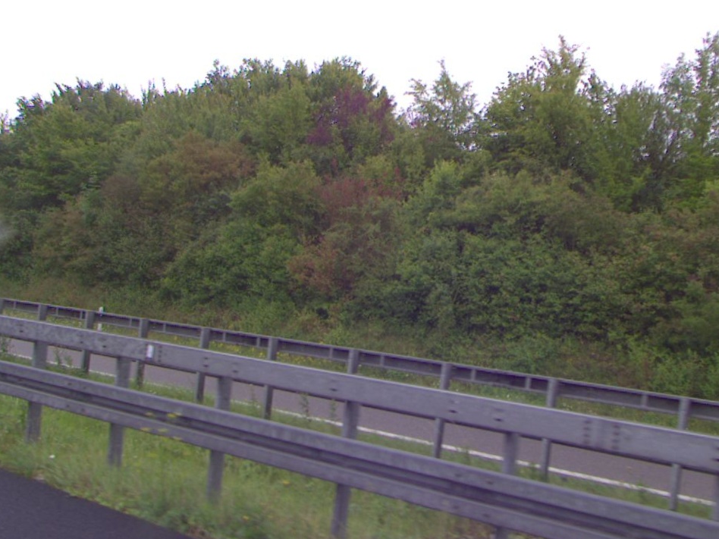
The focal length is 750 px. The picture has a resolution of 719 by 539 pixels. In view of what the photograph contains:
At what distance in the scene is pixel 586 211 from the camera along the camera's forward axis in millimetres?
23126

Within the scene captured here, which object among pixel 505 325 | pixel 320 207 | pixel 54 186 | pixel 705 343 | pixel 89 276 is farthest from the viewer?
pixel 54 186

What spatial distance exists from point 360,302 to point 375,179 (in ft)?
15.5

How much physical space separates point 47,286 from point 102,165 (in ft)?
25.5

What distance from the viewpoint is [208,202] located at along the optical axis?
32456 millimetres

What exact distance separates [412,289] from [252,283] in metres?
7.25

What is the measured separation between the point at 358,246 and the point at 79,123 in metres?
22.1

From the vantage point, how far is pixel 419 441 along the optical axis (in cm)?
970

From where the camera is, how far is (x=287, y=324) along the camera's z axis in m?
27.8

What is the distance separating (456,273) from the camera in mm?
23640

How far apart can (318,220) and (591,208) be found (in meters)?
13.0

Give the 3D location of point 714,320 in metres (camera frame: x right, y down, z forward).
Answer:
(9.36, 1.27, 19.04)

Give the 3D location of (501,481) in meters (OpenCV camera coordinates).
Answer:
(1.54, 2.20, 7.84)

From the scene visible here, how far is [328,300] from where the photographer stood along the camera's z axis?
89.3 ft

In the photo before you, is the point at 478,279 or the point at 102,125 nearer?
the point at 478,279

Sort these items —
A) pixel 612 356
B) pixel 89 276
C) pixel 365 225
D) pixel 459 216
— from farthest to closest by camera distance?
pixel 89 276 → pixel 365 225 → pixel 459 216 → pixel 612 356

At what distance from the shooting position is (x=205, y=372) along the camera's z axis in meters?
6.22

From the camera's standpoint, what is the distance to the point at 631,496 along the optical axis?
7.46m

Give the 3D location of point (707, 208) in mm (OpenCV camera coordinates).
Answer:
(10553, -1775, 22157)

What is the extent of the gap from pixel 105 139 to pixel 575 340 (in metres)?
30.3

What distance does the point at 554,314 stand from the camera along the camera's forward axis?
2237 centimetres

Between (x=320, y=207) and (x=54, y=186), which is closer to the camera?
(x=320, y=207)

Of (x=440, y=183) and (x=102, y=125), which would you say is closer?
(x=440, y=183)
